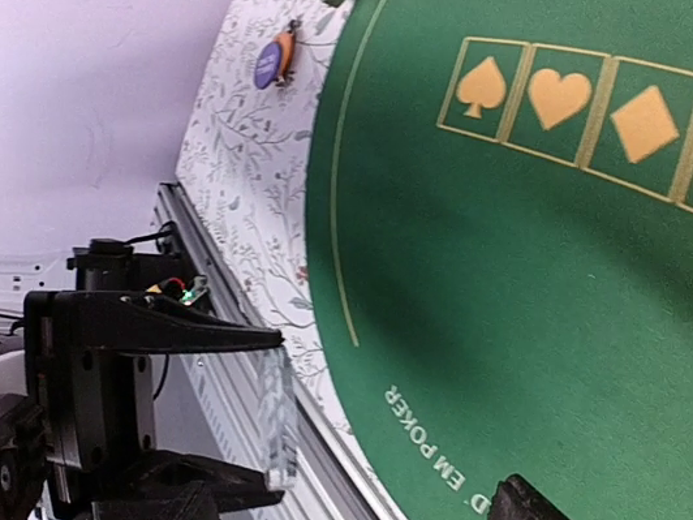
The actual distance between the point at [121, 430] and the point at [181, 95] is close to 58 cm.
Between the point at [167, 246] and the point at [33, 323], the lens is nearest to the point at [33, 323].
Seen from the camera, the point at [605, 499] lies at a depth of 15 cm.
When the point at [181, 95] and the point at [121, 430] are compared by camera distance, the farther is the point at [181, 95].
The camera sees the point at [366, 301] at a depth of 27 cm.
